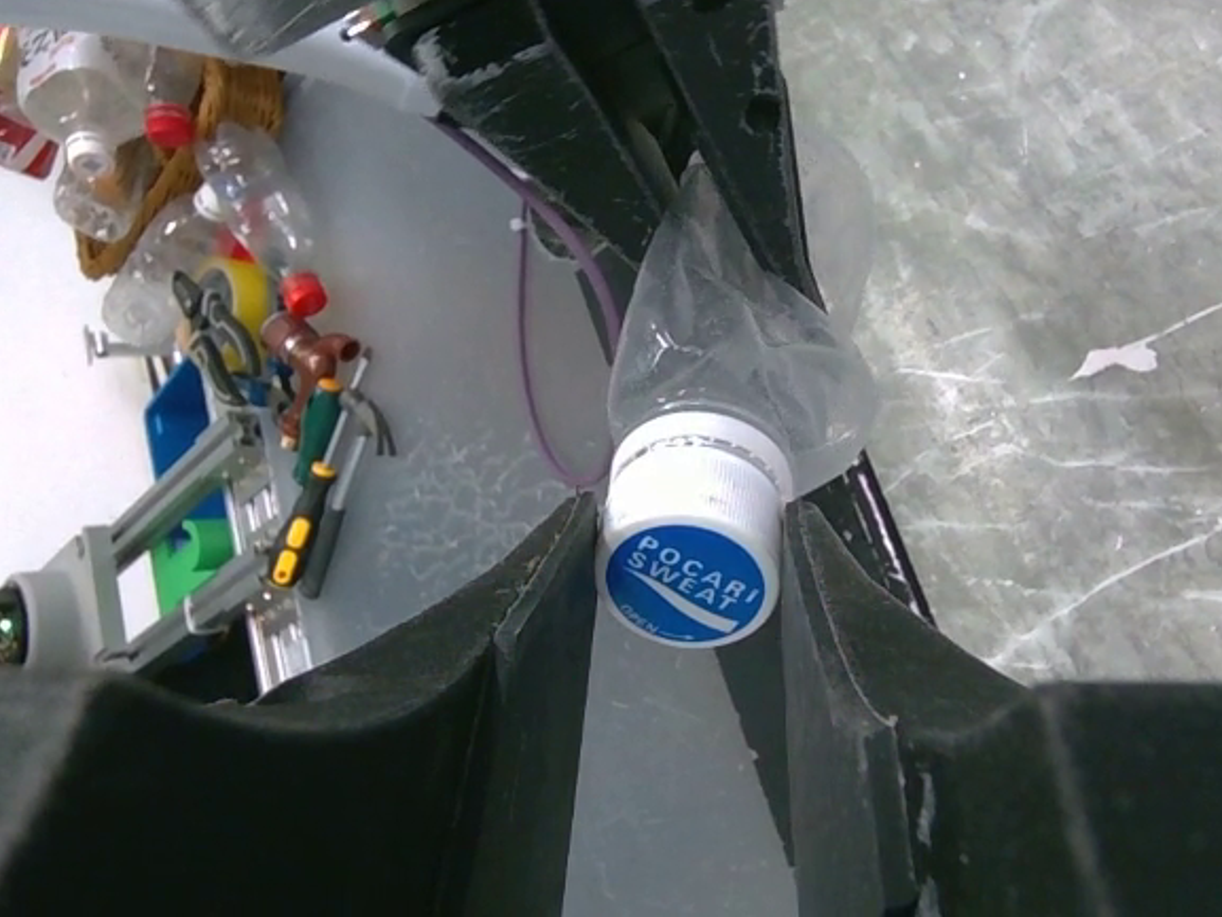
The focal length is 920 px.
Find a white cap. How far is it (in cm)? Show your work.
Location: (704, 481)
Edge pixels: (679, 644), (708, 413)
Size in the image = sqrt((708 - 679)^2 + (644 - 413)^2) = 233 px
True size: about 3.7 cm
Depth = focal length * true size / size in the image = 920 * 3.7 / 233 = 14.6 cm
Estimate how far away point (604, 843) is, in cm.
52.3
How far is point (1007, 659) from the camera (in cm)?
39.8
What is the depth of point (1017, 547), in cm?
39.8
